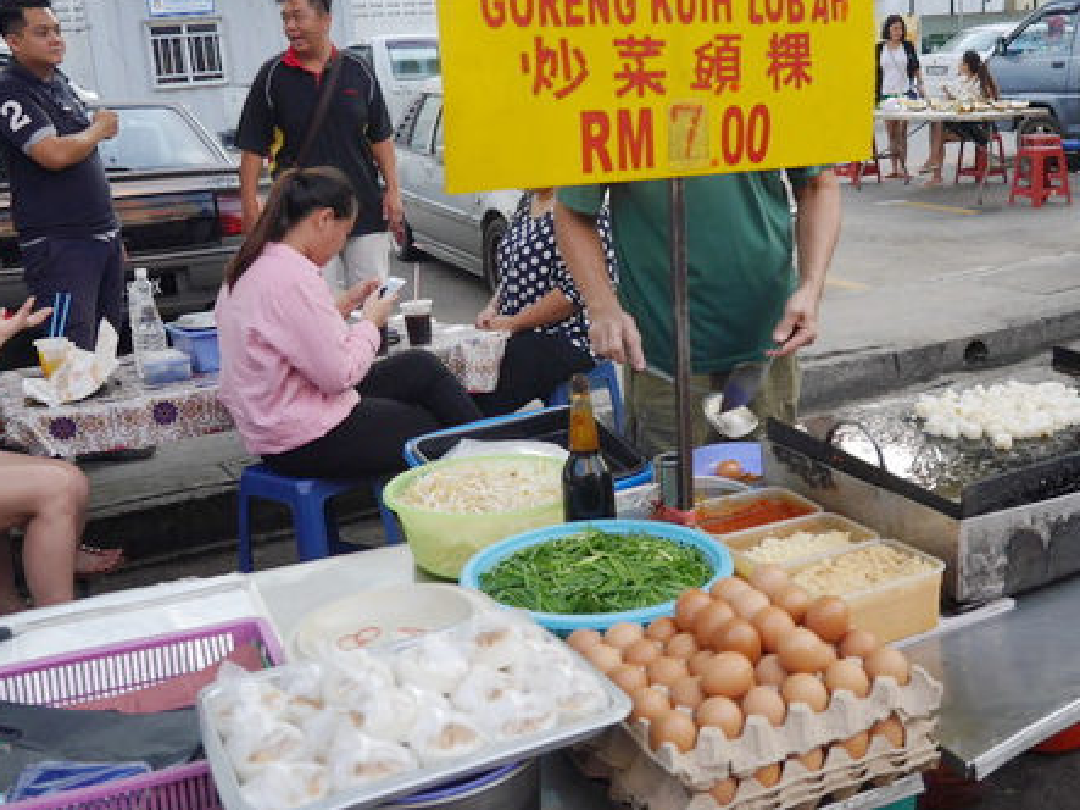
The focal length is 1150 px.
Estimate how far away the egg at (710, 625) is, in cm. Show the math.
Opposite edges: (724, 603), (700, 645)
Physical size ≈ 7.3 cm
Size in the image = sqrt((724 - 700)^2 + (645 - 603)^2) = 48 px
Distance = focal length * physical size / size in the image = 1150 * 7.3 / 48 = 174.9 cm
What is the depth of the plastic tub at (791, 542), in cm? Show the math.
Opposite edges: (735, 569), (876, 533)
Physical size ≈ 28.7 cm
Size in the image = sqrt((876 - 735)^2 + (569 - 533)^2) = 146 px
Distance = focal length * physical size / size in the image = 1150 * 28.7 / 146 = 226.1 cm
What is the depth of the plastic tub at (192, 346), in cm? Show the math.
Opposite edges: (170, 342), (218, 342)
Physical size ≈ 17.5 cm
Size in the image = 218 - 170 = 48 px
Distance = focal length * physical size / size in the image = 1150 * 17.5 / 48 = 419.3 cm
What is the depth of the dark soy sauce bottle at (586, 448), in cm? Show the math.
Opposite edges: (578, 374), (591, 520)
Physical size ≈ 29.2 cm
Size in the image = sqrt((591 - 578)^2 + (520 - 374)^2) = 147 px
Distance = focal length * physical size / size in the image = 1150 * 29.2 / 147 = 228.4 cm
